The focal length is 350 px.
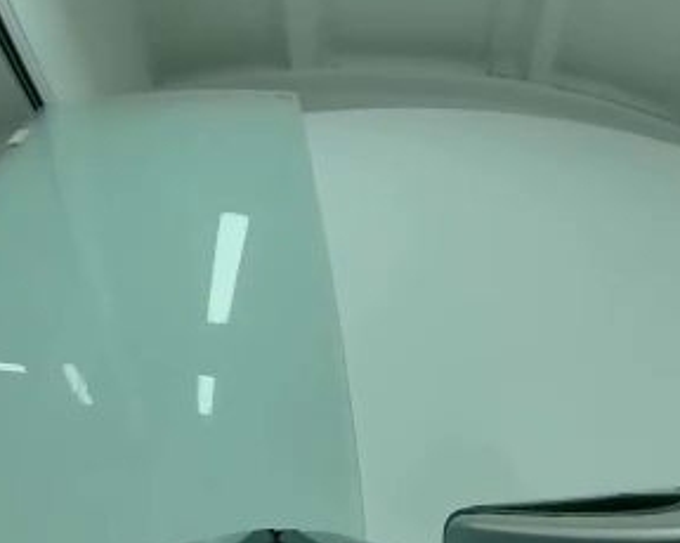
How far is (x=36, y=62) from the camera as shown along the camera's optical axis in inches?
33.84

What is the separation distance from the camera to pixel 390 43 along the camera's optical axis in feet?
7.583

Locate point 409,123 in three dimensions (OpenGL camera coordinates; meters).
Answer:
(0.260, 0.542, -1.330)

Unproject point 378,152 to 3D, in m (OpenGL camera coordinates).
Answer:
(0.126, 0.377, -1.155)

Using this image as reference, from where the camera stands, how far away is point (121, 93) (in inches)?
58.77

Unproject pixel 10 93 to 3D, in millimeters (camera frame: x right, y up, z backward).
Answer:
(-918, 599, -774)

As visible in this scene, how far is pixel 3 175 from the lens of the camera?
0.660 m

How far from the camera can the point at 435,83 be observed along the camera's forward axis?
225.9 centimetres

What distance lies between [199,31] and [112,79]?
2.902ft

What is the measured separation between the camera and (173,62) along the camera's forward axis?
2.105m

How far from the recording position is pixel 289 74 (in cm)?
216.2

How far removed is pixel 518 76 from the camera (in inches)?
93.20

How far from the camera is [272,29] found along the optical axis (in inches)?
81.82
